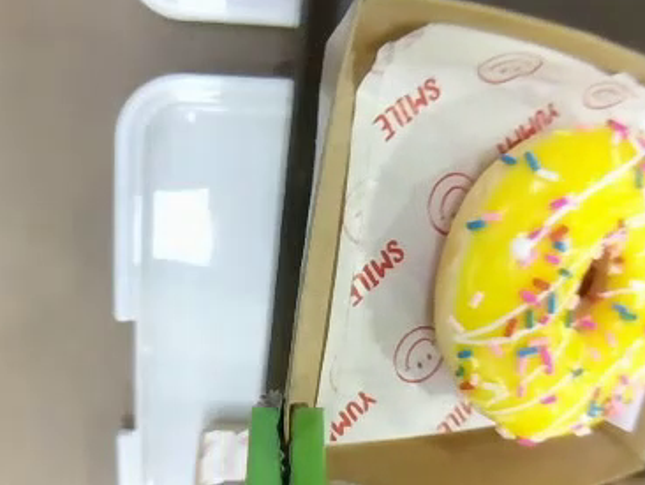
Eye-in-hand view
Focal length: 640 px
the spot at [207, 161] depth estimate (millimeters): 453
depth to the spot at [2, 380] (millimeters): 477
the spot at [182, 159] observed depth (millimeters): 450
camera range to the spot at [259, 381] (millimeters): 503
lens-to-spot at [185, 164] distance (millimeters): 451
